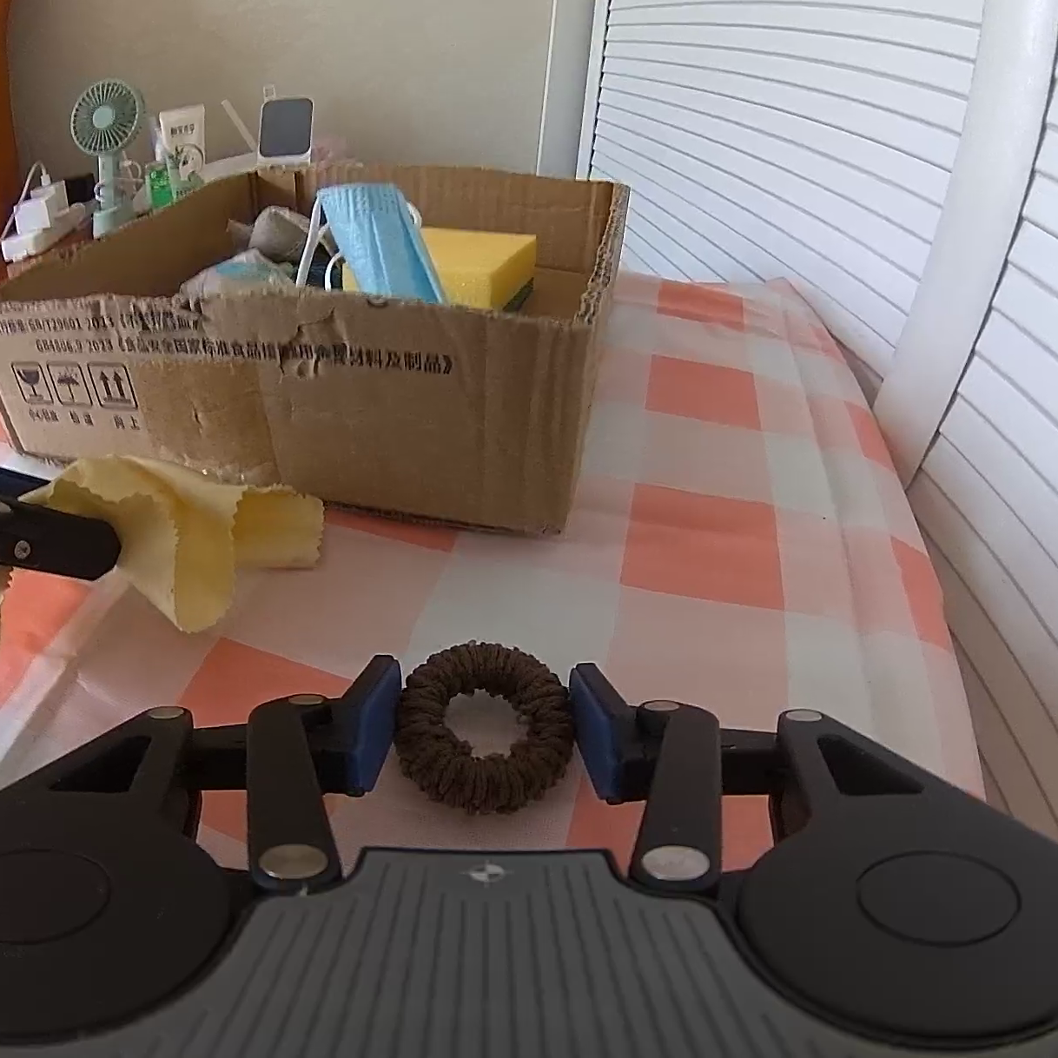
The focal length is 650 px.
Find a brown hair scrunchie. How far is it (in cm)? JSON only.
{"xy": [438, 762], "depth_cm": 13.3}
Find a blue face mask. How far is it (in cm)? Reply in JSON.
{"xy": [375, 232], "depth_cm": 18.5}
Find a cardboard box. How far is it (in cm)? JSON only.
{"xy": [447, 413], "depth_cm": 18.2}
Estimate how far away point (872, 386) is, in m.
0.369
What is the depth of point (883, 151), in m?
0.309
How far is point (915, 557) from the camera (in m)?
0.217
